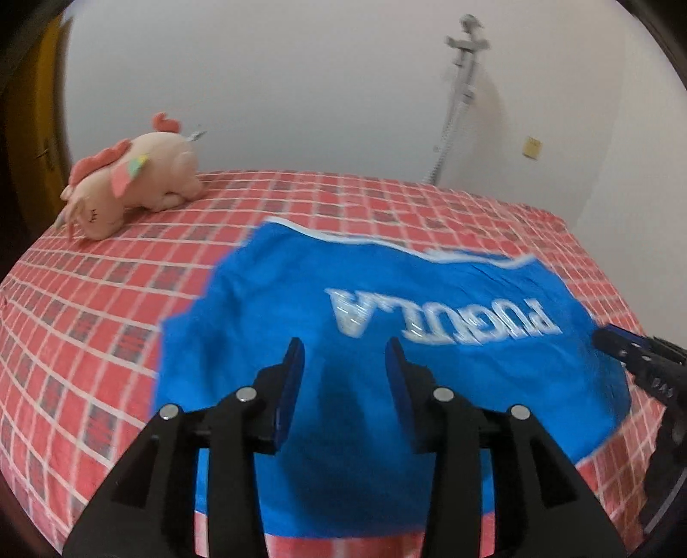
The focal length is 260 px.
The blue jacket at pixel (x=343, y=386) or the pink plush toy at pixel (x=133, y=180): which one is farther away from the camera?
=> pink plush toy
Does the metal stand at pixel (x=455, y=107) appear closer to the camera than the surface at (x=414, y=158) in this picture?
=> Yes
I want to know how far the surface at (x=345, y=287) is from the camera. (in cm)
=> 21.6
